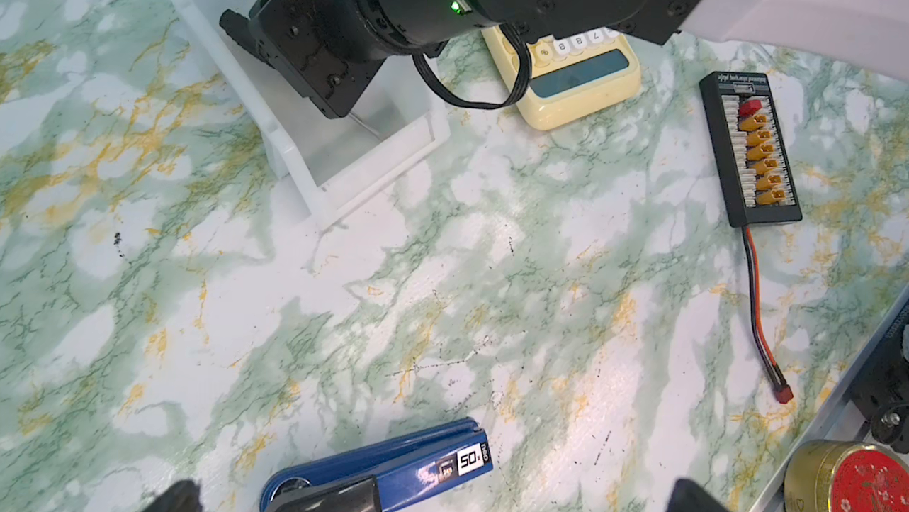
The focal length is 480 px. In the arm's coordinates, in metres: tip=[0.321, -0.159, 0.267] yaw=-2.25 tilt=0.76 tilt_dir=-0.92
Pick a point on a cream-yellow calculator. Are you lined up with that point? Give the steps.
Cream-yellow calculator: pixel (588, 74)
Spot straight below the gripper: (340, 412)
Error right in the image ~ 0.199 m
Error up in the image ~ 0.260 m
Image right, in the arm's axes = (cos(yaw), sin(yaw)) = (cos(-2.25), sin(-2.25)) = (-0.628, -0.778)
Image up, in the arm's axes = (-sin(yaw), cos(yaw)) = (0.778, -0.628)
Move = error right * image right + error up * image up = 0.199 * (-0.628, -0.778) + 0.260 * (0.778, -0.628) = (0.077, -0.318) m
Goal = tip + move = (0.321, -0.159) + (0.077, -0.318) = (0.398, -0.477) m
Distance to move = sqrt(0.077**2 + (-0.318)**2) = 0.327 m
Lined up (within 0.02 m)? 0.327 >= 0.02, so no
